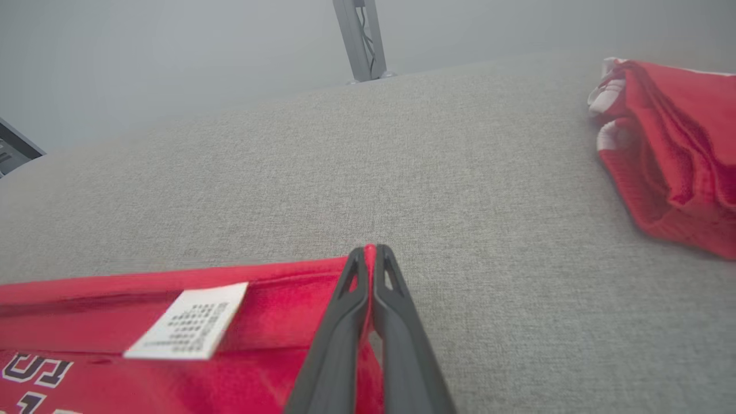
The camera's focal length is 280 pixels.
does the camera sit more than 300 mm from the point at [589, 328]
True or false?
False
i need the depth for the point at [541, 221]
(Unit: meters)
0.154
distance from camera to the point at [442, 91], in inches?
10.3
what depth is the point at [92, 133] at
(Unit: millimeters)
719
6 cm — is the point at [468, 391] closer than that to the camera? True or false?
False
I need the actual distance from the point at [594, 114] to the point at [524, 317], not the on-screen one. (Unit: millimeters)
154
